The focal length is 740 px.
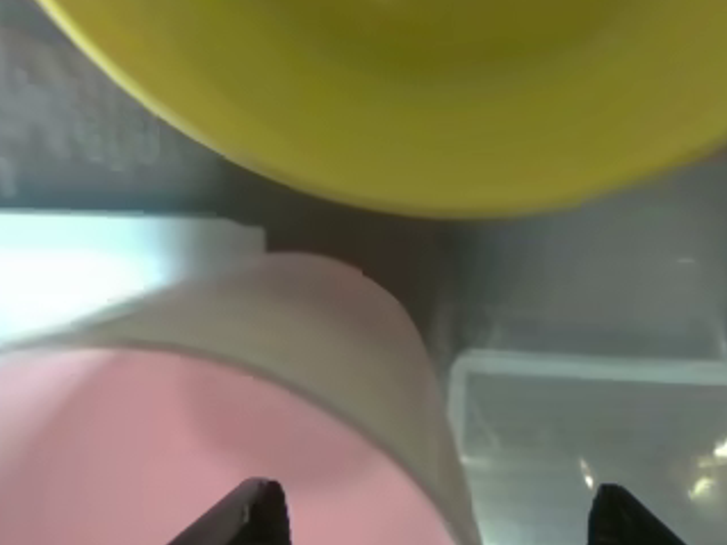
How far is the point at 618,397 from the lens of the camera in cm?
16.5

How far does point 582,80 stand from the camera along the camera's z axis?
121 millimetres

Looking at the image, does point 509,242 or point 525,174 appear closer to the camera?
point 525,174

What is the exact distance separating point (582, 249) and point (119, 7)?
105mm

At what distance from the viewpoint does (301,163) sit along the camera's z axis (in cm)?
9.0

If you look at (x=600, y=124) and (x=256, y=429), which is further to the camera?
(x=256, y=429)

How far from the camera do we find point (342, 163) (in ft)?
0.300

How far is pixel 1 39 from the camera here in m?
0.152

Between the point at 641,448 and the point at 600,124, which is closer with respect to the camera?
the point at 600,124

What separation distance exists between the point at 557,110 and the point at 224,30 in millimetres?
52

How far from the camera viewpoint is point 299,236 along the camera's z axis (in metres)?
0.161

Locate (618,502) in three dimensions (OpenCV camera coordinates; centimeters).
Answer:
(3.0, 2.7, 8.4)

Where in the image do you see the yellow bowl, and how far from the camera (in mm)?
(459, 23), 139 mm

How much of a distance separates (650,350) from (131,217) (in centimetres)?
11.7

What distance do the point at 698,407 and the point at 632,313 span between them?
0.028 metres

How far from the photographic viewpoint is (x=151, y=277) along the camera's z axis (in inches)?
6.45

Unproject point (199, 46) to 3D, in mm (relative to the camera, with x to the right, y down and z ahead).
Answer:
(-22, -31, 103)

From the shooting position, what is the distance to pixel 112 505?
14.6 cm

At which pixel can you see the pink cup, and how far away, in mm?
(117, 505), 146 mm
